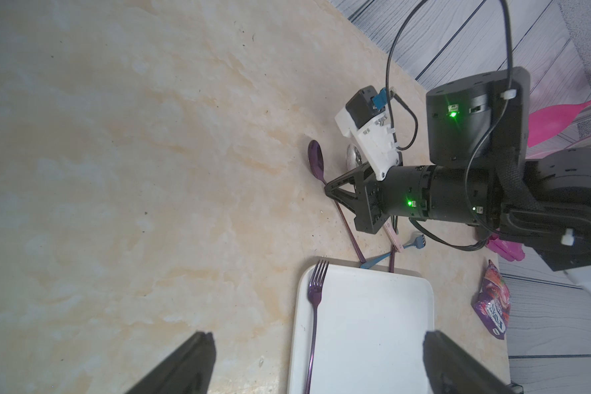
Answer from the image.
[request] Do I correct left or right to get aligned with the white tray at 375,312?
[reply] right
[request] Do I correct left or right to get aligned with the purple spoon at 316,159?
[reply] right
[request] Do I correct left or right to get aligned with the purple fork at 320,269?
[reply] right
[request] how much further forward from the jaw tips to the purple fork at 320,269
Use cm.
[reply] about 17.6 centimeters
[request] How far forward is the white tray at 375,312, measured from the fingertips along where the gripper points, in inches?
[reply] about 7.3 inches
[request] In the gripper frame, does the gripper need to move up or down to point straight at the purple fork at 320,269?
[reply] down
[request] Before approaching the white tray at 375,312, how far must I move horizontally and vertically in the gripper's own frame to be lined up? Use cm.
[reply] right: 11.1 centimeters, down: 21.9 centimeters
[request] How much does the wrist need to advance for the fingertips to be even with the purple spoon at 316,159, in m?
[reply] about 0.267 meters
